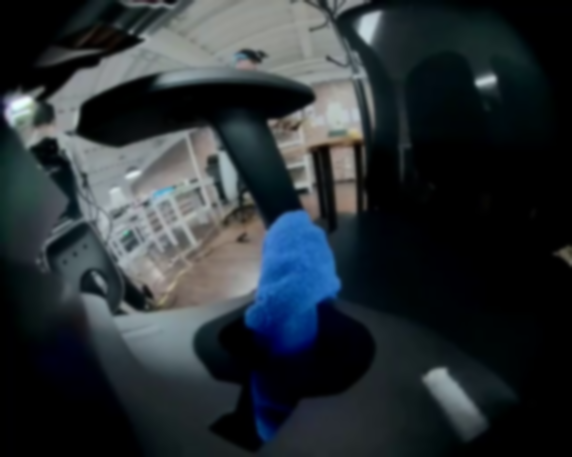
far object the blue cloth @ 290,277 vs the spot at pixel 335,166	the spot at pixel 335,166
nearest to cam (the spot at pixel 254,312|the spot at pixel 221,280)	the spot at pixel 254,312
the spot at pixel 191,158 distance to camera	303.1 centimetres
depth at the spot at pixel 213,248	134.2 centimetres
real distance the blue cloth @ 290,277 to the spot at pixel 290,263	0.8 centimetres
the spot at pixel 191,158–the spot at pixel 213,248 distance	328.1 centimetres
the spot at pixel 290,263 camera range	7.6 centimetres
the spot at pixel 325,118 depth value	222.9 centimetres
